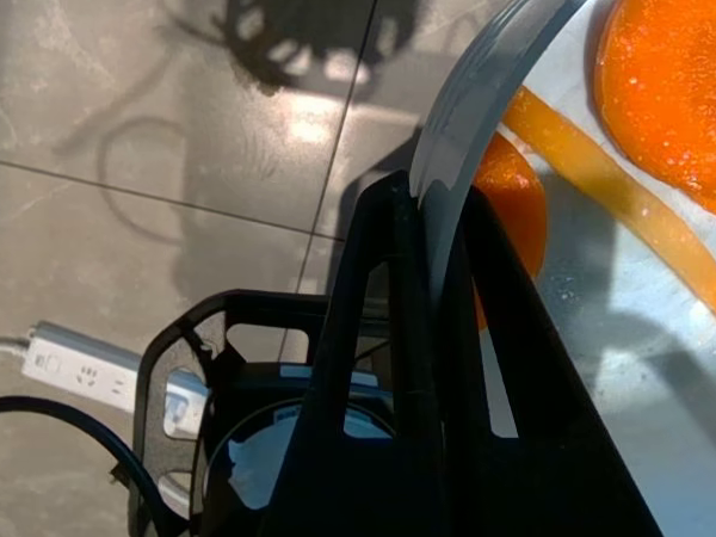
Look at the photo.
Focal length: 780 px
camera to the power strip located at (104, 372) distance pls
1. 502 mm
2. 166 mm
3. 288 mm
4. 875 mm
4
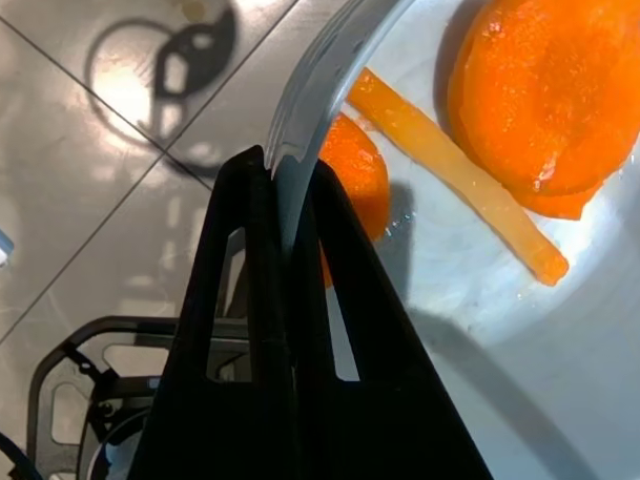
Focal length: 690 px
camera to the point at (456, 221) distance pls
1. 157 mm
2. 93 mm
1
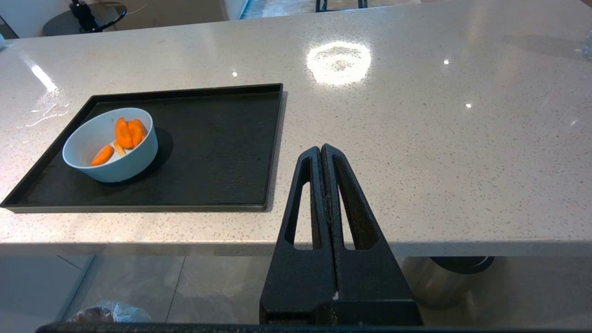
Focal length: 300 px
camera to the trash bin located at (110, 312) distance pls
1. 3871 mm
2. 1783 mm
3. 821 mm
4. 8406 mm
3
